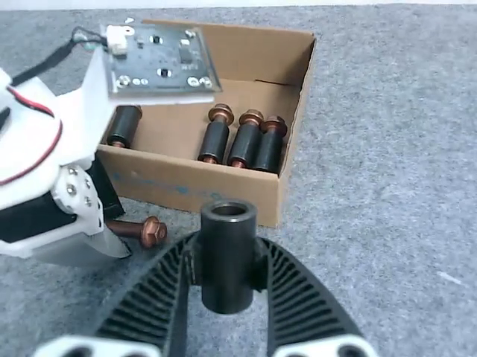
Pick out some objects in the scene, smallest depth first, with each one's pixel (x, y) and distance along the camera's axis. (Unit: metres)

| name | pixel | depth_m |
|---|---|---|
| copper bolt | [150, 233] | 0.206 |
| copper bolt | [207, 159] | 0.240 |
| copper bolt | [275, 123] | 0.252 |
| copper bolt | [252, 116] | 0.259 |
| copper bolt | [221, 111] | 0.266 |
| cardboard box | [265, 70] | 0.292 |

